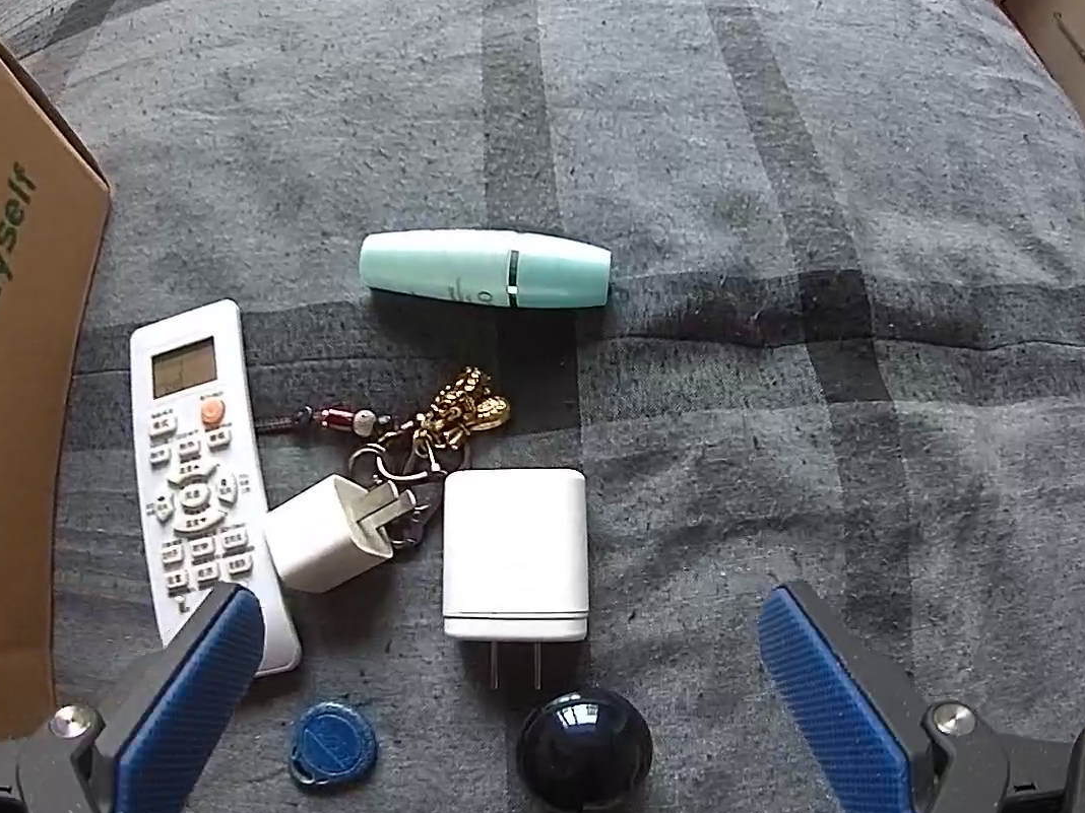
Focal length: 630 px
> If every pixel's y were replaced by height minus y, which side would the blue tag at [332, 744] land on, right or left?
left
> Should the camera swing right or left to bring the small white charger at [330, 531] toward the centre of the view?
left
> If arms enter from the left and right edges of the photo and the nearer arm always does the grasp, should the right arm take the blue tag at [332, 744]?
no
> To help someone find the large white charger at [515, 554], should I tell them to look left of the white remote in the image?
no
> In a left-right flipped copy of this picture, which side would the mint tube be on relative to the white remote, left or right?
left
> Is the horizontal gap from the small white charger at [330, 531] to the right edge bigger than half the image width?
yes
